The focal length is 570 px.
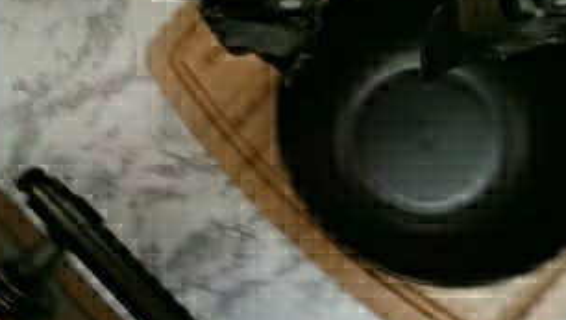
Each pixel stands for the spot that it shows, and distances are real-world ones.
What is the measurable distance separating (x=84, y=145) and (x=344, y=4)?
205 mm

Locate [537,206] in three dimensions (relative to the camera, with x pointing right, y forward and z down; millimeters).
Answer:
(138, 318, 25)

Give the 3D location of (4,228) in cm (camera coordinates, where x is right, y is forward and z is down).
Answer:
(-18.2, 36.7, 4.5)

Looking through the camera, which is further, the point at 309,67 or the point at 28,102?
the point at 28,102

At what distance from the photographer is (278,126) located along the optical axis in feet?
0.97

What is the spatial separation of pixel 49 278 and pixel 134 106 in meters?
0.14

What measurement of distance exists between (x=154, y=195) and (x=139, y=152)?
3.2 centimetres

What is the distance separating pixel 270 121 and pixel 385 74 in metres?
0.08

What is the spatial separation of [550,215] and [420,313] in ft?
0.30

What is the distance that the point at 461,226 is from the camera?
33.7 cm

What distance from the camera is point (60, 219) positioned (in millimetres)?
296

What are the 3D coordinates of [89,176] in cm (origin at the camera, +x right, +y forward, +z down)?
(-13.4, 39.1, 1.2)

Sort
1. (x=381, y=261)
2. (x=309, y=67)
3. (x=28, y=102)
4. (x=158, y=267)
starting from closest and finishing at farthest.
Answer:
(x=381, y=261) → (x=309, y=67) → (x=158, y=267) → (x=28, y=102)

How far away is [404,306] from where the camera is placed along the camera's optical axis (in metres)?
0.34

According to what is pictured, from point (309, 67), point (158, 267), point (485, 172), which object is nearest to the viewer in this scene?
point (309, 67)

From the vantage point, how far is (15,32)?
0.42 meters

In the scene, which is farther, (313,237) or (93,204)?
(93,204)

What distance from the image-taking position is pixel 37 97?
406 mm

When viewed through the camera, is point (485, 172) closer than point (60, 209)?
No

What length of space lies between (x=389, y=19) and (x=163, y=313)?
210 mm

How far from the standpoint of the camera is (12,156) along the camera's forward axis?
40.1 cm

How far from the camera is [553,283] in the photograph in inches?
13.15

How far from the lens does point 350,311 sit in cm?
35.7
